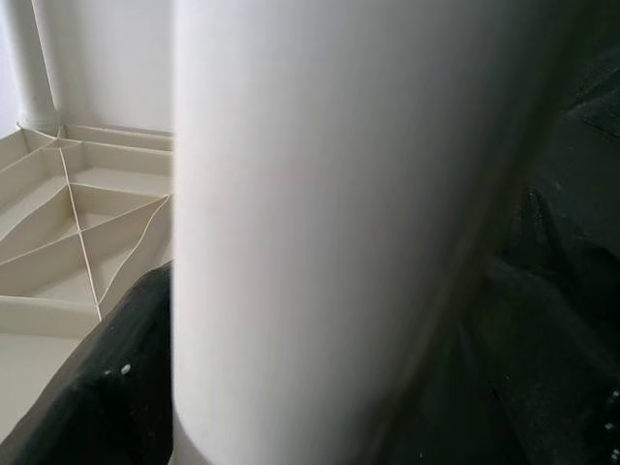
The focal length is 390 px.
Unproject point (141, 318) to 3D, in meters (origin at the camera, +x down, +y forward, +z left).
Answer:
(0.014, 0.063, 0.027)

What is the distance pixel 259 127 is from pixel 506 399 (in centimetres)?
6.8

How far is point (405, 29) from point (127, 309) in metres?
0.06

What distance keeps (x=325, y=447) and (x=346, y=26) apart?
2.34 inches

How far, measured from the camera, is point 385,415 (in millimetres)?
65

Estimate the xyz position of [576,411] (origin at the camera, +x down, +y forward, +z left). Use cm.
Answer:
(2.9, 6.1, -4.2)

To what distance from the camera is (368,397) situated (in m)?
0.06

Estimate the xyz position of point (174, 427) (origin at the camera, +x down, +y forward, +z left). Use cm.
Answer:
(3.4, 6.7, 2.3)

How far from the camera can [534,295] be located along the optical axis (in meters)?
0.07

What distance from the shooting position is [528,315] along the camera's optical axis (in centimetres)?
7.1

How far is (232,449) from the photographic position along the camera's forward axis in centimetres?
6.1

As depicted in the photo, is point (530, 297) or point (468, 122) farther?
point (530, 297)

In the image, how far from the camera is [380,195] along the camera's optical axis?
5.1cm

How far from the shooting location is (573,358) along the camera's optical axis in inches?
2.45

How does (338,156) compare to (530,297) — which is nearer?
(338,156)

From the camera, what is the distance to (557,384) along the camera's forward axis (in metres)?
0.07

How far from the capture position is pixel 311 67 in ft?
0.15

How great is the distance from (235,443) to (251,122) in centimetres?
4.8

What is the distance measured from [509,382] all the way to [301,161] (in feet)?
0.20
